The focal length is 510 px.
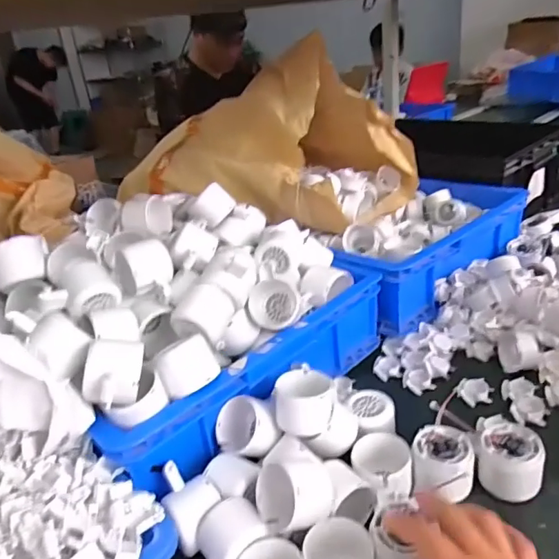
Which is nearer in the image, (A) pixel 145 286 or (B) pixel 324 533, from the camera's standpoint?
(B) pixel 324 533

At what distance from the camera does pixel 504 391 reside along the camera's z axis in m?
0.622

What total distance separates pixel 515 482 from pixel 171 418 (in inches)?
13.02

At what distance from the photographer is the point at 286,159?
95.0 cm

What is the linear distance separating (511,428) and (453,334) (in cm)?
21.5

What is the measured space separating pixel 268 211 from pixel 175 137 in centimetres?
34.5

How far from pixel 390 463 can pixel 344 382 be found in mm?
167

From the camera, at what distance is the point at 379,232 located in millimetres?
850

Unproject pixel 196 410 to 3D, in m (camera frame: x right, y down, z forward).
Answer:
(-0.084, 0.133, 0.511)

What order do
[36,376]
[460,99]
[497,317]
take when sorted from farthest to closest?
[460,99]
[497,317]
[36,376]

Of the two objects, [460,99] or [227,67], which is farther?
[460,99]

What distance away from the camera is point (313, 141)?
1.120 m

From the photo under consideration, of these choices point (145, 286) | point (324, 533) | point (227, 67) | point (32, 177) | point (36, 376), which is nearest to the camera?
point (36, 376)

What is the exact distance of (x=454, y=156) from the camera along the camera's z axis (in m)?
1.824

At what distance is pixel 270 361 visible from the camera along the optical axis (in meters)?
0.562

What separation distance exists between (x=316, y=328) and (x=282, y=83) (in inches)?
24.10

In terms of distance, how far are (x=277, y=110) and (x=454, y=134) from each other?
1.055 m

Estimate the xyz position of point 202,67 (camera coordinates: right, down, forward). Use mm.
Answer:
(-297, -818, 1951)

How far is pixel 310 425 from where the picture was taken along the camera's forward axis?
0.512m

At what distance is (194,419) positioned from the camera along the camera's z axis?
513 millimetres

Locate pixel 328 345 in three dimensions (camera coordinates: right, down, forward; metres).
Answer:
(0.064, 0.086, 0.657)

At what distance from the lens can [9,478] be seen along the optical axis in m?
0.434
